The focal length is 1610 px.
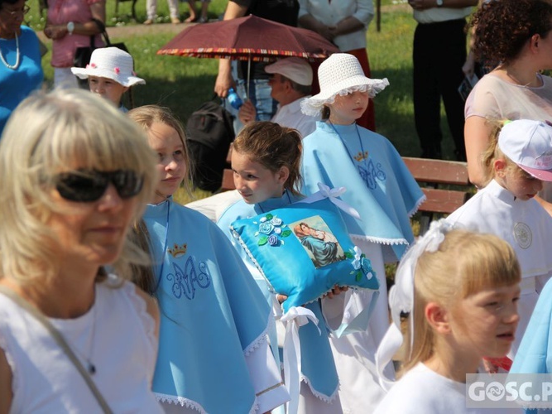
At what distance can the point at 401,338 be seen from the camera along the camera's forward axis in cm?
482

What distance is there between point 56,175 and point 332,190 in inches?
186

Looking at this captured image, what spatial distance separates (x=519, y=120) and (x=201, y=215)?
6.67 feet

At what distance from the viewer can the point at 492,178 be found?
743 centimetres

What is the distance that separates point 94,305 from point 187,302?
2241 millimetres

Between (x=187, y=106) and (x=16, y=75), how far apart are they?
7.77 m

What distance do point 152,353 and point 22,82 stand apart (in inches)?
309

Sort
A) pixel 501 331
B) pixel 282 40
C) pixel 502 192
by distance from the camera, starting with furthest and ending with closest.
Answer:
pixel 282 40 → pixel 502 192 → pixel 501 331

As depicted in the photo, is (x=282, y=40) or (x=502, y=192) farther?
(x=282, y=40)

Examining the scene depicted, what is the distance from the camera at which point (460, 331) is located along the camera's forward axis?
449 centimetres

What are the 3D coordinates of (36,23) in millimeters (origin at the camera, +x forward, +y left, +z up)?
(28799, 4309, 3292)

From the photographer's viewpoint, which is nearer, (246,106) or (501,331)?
(501,331)

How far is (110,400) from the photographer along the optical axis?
11.5 feet

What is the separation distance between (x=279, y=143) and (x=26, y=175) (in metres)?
4.32

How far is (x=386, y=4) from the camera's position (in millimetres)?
29508

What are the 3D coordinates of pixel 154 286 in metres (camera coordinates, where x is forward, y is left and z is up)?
(5.77, 0.44, -0.29)

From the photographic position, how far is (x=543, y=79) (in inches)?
340

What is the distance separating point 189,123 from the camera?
45.1 ft

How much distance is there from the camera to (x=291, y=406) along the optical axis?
7129 millimetres

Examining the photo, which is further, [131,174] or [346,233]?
[346,233]

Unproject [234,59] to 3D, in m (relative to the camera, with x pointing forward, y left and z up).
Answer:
(12.29, 0.32, 1.13)

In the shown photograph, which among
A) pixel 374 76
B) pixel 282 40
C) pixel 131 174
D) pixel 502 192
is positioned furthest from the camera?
pixel 374 76

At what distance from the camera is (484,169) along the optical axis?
24.8 feet
